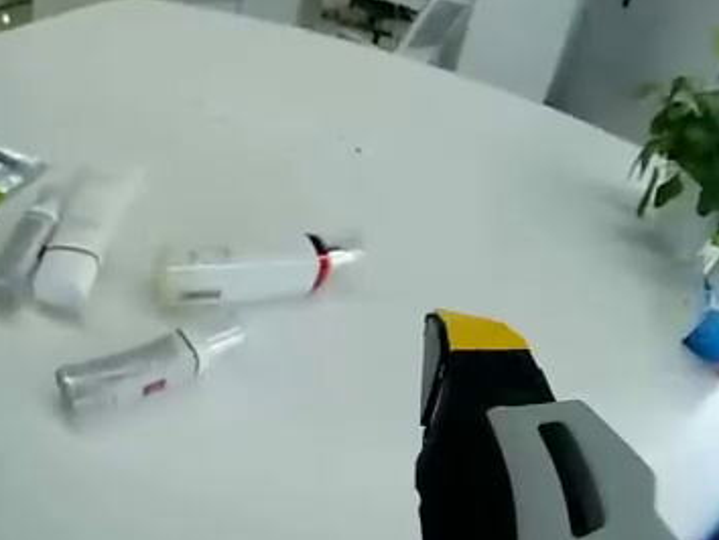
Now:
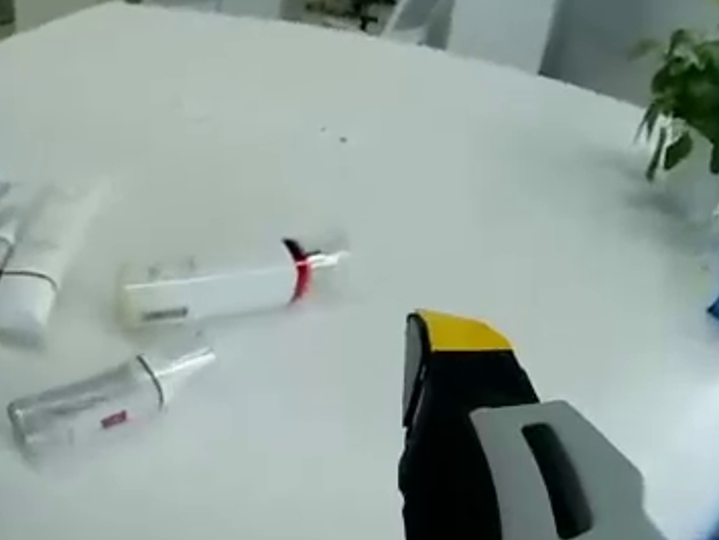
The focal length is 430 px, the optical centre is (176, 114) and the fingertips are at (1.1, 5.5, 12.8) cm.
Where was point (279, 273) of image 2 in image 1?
[302, 265]
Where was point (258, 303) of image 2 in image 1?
[282, 291]
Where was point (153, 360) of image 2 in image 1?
[192, 333]
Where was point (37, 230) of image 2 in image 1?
[78, 209]
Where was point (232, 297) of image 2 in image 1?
[260, 284]
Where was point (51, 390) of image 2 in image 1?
[94, 360]
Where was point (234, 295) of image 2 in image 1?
[262, 282]
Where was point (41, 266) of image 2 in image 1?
[85, 243]
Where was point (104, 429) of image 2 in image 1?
[145, 395]
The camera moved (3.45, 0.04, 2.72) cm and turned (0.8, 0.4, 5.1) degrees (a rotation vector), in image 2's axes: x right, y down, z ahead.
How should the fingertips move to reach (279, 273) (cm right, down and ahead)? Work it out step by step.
Same point in image 1: (302, 265)
Lens distortion: too large to triangulate
Depth by eye ≈ 26.8 cm
Right of the camera ≈ 6.9 cm
Down from the camera ≈ 10.6 cm
From the fingertips = (right, down, depth) − fingertips = (6.9, 10.6, 26.8) − (1.1, 5.5, 12.8) = (5.8, 5.1, 14.0) cm
Is that point where the fingertips would close? no
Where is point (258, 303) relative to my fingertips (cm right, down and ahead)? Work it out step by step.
Same point in image 1: (282, 291)
Lens distortion: too large to triangulate
Depth by eye ≈ 27.1 cm
Right of the camera ≈ 5.7 cm
Down from the camera ≈ 12.9 cm
From the fingertips = (right, down, depth) − fingertips = (5.7, 12.9, 27.1) − (1.1, 5.5, 12.8) = (4.6, 7.4, 14.3) cm
Is that point where the fingertips would close? no
